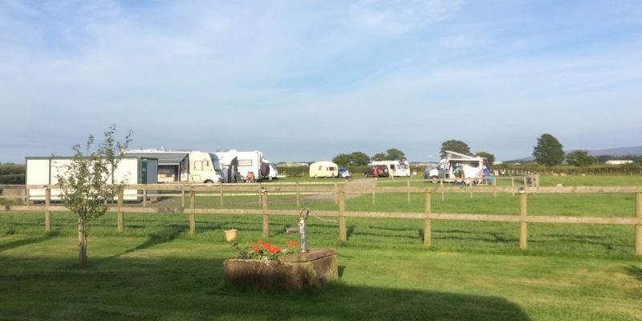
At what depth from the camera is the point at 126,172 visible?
26.6 m

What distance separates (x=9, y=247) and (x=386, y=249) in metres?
7.39

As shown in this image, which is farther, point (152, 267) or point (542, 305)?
point (152, 267)

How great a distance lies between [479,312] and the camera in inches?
225

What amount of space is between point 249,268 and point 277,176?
48.1 meters

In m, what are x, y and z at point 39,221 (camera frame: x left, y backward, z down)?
(8.38, -16.67, 1.80)

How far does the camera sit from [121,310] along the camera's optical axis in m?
5.89

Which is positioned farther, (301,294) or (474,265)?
(474,265)

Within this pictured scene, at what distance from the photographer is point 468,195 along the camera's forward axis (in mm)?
29156

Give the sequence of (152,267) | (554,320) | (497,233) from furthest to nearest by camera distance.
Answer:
(497,233) > (152,267) > (554,320)

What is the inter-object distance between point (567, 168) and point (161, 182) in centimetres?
5581

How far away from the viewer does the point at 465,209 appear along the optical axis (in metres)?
19.3

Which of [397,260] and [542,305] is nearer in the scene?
[542,305]

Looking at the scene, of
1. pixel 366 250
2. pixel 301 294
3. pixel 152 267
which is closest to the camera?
pixel 301 294

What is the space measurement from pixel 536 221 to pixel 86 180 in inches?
303

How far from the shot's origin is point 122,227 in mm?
13094

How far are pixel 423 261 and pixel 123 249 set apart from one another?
5.80 meters

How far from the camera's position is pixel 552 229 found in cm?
1352

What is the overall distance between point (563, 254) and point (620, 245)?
2163 millimetres

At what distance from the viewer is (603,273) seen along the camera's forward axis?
26.0ft

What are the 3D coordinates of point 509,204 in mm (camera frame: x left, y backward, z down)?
(-7316, -21766, 1700)

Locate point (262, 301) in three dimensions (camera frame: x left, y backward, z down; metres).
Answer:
(0.67, -6.32, 1.59)

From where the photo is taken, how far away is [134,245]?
11359 mm
